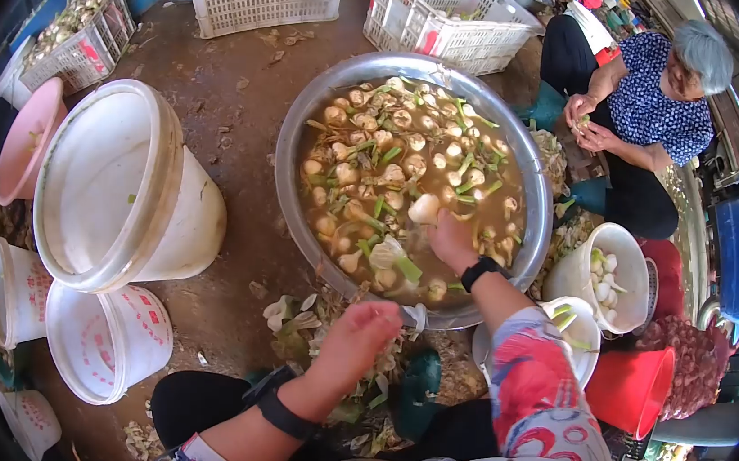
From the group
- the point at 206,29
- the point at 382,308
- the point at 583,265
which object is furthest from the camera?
the point at 206,29

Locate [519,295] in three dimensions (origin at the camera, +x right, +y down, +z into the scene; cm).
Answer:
(23.0, 10.1, 37.5)

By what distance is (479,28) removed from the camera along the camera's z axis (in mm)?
571

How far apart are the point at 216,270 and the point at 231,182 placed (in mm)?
214

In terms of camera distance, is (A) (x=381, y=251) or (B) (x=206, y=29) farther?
(B) (x=206, y=29)

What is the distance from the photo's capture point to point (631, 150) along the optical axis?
0.532 meters

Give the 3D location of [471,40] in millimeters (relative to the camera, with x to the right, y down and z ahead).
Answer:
(296, -557, 633)

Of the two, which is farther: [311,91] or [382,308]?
[311,91]

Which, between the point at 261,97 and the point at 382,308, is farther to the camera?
the point at 261,97

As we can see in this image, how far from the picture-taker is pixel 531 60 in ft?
3.559

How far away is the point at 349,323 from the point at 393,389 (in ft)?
1.467

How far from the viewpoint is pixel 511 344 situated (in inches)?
11.98

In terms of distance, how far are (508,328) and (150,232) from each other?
0.462 metres

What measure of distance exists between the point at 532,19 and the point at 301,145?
970 mm

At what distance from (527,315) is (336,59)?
852 millimetres

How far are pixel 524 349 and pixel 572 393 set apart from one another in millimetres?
96

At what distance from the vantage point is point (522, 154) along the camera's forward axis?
0.694 m

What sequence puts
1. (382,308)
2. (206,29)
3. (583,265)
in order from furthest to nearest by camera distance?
(206,29) > (583,265) > (382,308)

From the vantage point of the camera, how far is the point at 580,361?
0.481 meters

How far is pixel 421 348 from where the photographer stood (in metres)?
0.626

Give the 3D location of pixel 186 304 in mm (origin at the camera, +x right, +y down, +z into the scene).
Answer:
(-437, 177, 543)

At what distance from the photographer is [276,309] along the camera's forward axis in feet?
1.879

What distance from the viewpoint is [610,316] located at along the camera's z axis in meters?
0.477
